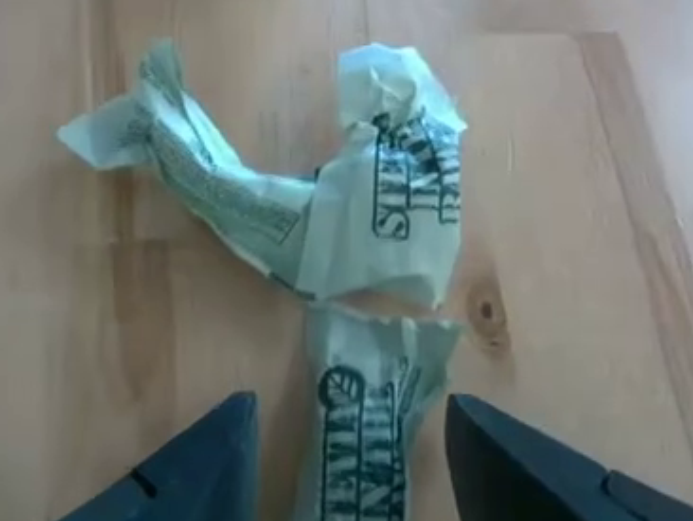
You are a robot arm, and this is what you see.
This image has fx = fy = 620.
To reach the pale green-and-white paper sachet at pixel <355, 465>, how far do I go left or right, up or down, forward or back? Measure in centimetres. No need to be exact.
Left by 0 centimetres; down by 0 centimetres; back by 1 centimetre
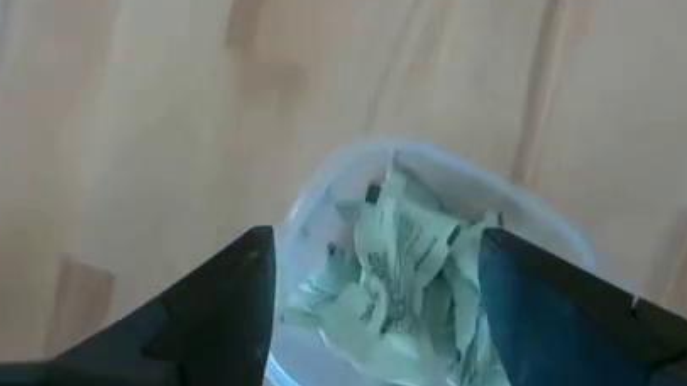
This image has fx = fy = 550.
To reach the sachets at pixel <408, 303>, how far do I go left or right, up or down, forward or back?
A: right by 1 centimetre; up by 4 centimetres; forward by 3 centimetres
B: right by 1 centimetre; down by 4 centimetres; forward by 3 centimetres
B: right by 1 centimetre; down by 4 centimetres; forward by 3 centimetres
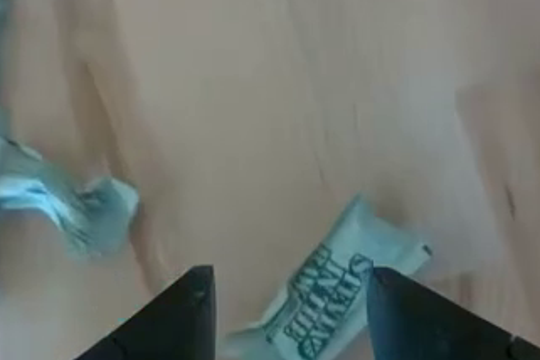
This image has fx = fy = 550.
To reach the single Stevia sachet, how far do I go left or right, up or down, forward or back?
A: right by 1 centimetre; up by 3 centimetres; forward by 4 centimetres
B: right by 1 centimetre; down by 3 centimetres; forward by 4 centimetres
B: right by 1 centimetre; down by 3 centimetres; forward by 4 centimetres
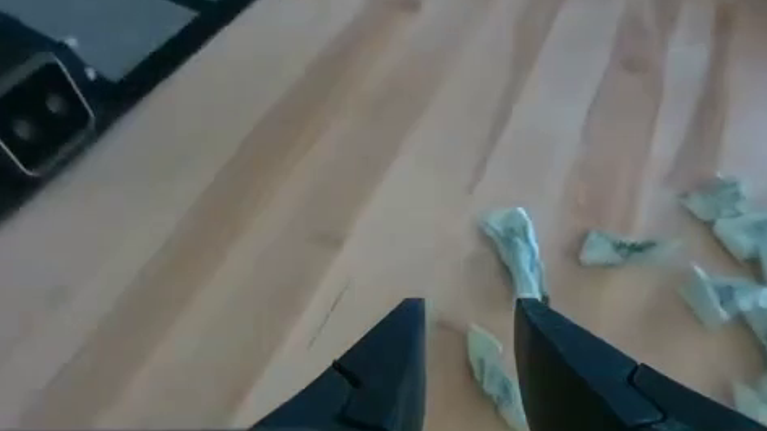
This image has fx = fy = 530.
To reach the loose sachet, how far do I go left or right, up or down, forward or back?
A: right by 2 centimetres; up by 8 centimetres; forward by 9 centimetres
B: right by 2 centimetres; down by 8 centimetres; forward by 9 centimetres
B: right by 2 centimetres; down by 8 centimetres; forward by 9 centimetres
